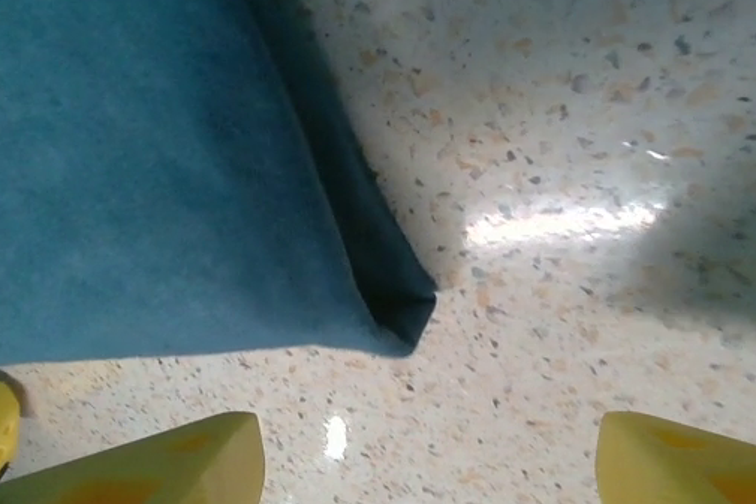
<question>How big is the sideways gap from the hand to the shirt seen at (105, 112), and which way? Roughly is fine.</question>
<answer>2 inches left</answer>
<question>Should the arm shift up or down, in the image from its camera, to be aimed at the shirt seen at (105, 112)?</question>
<answer>up</answer>
